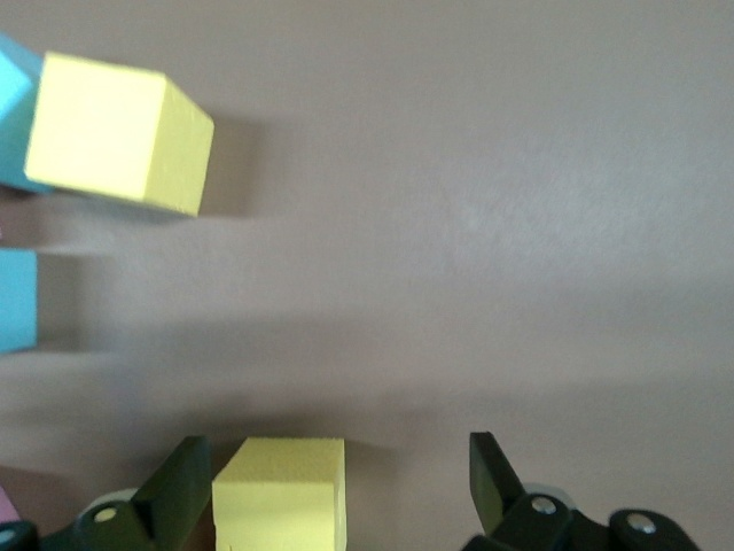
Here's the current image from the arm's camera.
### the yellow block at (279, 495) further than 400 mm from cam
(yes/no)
No

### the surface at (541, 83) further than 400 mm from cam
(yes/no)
No

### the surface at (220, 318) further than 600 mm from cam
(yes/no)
No

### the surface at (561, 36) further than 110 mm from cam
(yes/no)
Yes

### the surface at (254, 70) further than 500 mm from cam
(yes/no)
No

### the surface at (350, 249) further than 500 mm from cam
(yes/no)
No

